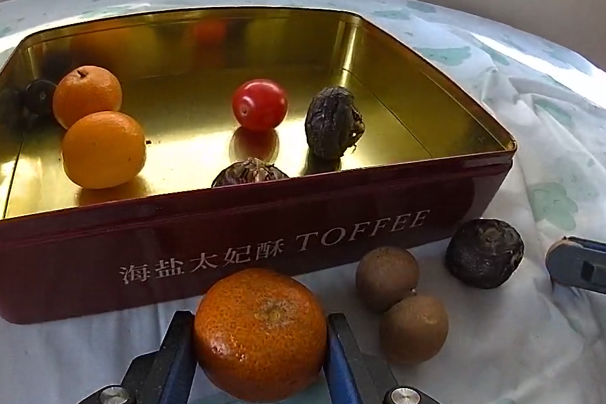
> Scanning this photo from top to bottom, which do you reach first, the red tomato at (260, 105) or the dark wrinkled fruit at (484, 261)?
The red tomato
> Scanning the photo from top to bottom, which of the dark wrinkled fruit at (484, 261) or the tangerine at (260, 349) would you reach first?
The dark wrinkled fruit
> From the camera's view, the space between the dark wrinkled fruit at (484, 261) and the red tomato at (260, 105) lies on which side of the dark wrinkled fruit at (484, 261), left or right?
Left
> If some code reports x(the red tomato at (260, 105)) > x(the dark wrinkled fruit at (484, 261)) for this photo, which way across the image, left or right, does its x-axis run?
Left
